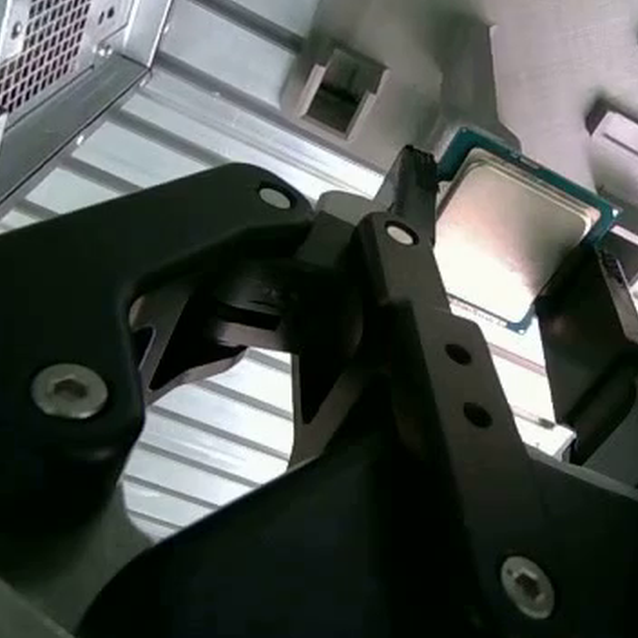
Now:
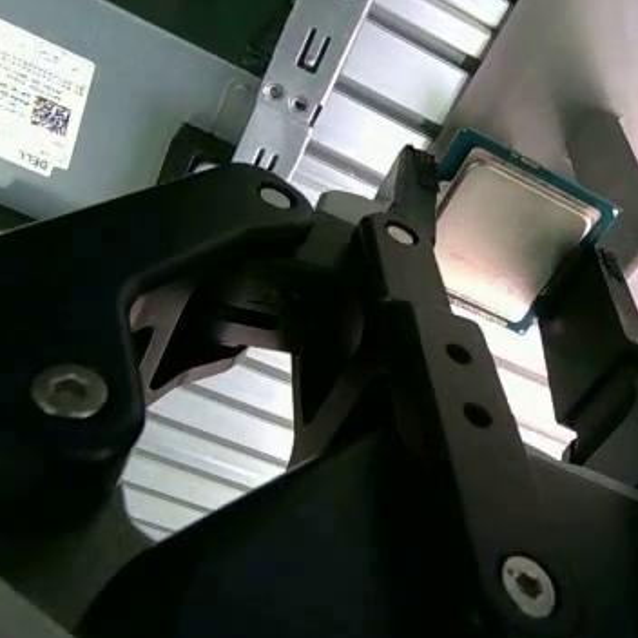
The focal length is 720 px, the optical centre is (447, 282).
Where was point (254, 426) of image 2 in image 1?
hidden
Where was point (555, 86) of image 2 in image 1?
out of view
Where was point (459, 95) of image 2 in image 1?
[320, 2]
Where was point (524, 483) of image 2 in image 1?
on the gripper
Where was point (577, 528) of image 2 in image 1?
on the gripper
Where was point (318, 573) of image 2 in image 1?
on the gripper
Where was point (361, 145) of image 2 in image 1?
[222, 61]
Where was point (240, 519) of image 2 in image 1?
on the gripper
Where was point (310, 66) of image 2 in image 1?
out of view
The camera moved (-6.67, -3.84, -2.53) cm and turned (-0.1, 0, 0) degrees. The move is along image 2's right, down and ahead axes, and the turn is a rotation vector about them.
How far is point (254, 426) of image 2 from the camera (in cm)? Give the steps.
Same point in image 1: hidden, so can't triangulate
Depth ≈ 50.1 cm
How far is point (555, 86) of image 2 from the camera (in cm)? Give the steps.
Same point in image 1: out of view, so can't triangulate
Depth ≈ 35.9 cm
